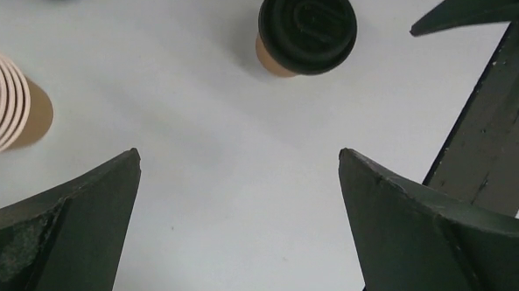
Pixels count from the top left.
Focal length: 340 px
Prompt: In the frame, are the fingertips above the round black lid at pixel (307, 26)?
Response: No.

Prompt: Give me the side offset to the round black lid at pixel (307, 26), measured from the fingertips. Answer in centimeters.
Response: 5.7cm to the right, more or less.

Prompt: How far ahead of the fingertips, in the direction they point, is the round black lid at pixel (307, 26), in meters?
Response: Around 0.159m forward.

